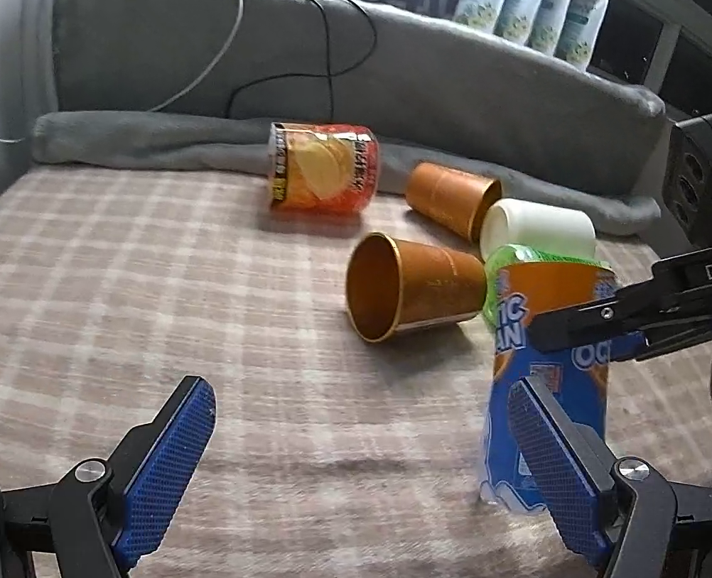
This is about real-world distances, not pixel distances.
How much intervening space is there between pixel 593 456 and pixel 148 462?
92 mm

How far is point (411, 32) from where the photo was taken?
415 millimetres

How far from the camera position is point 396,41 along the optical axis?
41.9cm

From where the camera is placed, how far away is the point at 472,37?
1.396ft

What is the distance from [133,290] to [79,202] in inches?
5.81

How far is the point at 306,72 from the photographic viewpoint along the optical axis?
0.431 m

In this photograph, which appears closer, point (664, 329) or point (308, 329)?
point (664, 329)

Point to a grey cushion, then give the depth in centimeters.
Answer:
(371, 76), 44.2 centimeters

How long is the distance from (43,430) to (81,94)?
15.93 inches

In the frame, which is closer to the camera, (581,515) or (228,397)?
(581,515)

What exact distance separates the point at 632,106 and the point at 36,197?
737 millimetres

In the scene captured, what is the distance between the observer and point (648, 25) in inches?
42.35

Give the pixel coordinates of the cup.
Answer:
(549, 360)

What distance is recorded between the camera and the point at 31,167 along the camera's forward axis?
37.6 centimetres

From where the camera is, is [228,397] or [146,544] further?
[228,397]

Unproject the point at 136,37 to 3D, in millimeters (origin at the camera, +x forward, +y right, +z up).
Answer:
(376, -242, 269)

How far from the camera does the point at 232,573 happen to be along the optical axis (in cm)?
16.0

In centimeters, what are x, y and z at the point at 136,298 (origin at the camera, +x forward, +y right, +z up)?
(27.7, -15.2, -0.8)

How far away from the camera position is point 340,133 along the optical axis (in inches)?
14.85
